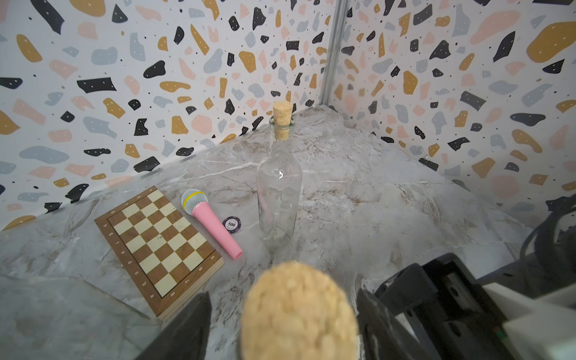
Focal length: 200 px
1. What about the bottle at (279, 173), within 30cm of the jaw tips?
yes
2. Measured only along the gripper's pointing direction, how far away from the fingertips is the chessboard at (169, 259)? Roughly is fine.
8in
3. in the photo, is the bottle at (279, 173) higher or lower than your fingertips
higher
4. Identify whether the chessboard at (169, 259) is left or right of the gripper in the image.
left
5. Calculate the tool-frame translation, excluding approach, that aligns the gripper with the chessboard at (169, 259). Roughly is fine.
8in left, 7in down
